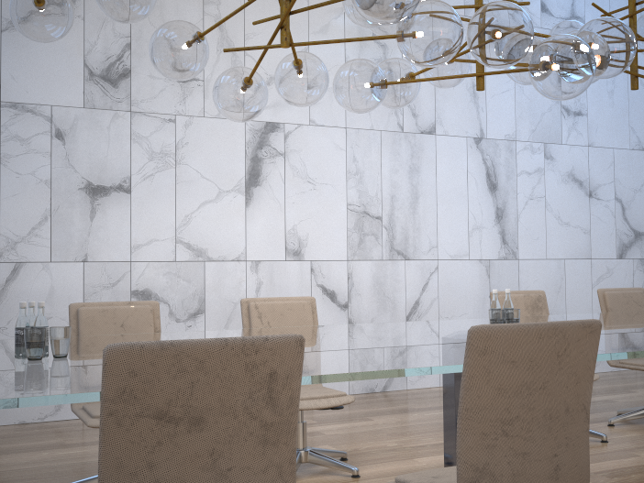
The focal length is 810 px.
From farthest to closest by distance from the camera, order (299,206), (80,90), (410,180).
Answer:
1. (410,180)
2. (299,206)
3. (80,90)

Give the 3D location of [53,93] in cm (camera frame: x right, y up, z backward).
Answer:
(-214, 119, -656)

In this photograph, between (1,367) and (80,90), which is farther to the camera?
(80,90)

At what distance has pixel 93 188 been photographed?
666 centimetres

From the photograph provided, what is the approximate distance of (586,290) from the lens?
882cm

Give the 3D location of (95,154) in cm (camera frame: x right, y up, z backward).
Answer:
(-184, 71, -668)

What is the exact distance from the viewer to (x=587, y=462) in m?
2.52

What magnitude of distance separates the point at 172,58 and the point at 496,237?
207 inches

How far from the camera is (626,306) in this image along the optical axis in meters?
6.17

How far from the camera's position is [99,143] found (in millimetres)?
6696

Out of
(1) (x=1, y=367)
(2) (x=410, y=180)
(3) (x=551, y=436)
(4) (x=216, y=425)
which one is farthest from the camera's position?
(2) (x=410, y=180)

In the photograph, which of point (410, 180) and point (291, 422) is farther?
point (410, 180)

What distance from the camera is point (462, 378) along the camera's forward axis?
2.31 meters

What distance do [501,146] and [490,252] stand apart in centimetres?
112

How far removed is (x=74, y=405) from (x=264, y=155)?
3425 mm

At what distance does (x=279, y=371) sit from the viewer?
204 cm

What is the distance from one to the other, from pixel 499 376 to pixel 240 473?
0.80 meters

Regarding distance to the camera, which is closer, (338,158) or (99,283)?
(99,283)

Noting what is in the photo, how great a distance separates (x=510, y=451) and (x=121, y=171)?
16.6 ft

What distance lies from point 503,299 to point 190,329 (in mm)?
2724

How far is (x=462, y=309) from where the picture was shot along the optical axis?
813 centimetres

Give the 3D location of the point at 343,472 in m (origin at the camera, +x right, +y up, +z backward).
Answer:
(0.12, -1.32, -4.66)

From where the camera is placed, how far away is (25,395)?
216 cm
